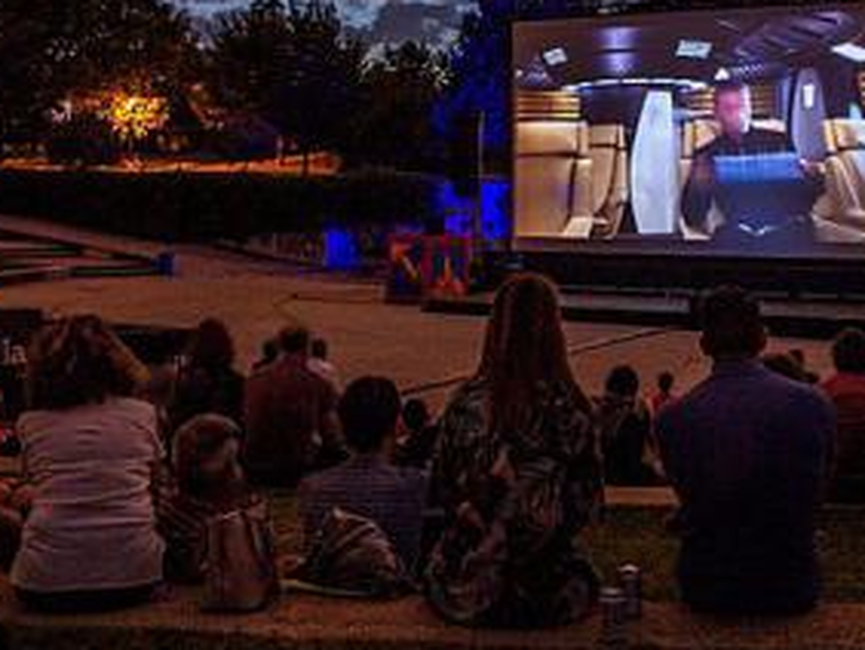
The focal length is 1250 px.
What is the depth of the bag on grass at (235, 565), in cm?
407.4
